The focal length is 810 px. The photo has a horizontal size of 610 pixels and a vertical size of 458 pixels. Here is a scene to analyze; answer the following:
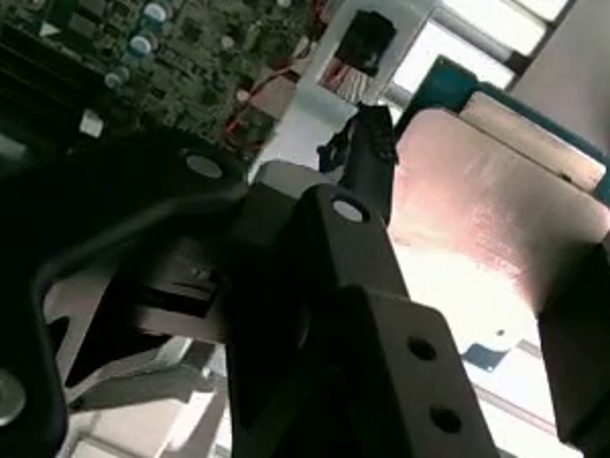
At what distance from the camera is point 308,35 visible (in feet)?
0.979

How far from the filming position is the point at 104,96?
13.62 inches

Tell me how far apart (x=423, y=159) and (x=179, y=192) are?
53 millimetres

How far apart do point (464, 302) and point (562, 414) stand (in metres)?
0.031

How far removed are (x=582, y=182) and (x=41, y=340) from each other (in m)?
0.100

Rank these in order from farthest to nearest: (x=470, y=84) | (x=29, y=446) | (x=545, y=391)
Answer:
(x=545, y=391)
(x=470, y=84)
(x=29, y=446)

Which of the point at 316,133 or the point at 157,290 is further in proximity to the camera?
the point at 316,133

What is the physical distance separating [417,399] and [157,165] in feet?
0.160

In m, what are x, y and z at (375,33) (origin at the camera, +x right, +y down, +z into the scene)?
(0.015, -0.040, 0.168)

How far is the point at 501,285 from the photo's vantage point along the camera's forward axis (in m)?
0.152

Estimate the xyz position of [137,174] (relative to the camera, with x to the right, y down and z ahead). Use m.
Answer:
(-0.020, -0.007, 0.104)

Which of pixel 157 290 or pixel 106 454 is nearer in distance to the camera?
pixel 157 290

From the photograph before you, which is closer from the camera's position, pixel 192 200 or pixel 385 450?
pixel 385 450

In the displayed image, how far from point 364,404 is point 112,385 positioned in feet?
0.579

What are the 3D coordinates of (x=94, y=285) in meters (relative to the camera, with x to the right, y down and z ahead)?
(-0.023, 0.006, 0.094)

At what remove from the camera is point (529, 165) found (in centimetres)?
14.0

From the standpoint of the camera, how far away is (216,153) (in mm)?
116

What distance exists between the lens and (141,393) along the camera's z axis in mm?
237

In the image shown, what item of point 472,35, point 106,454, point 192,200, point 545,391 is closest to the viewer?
point 192,200

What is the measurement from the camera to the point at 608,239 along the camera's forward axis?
14.7cm

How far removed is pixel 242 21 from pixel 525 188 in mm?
209

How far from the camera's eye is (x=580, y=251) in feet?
0.480

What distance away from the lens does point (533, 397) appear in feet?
1.382
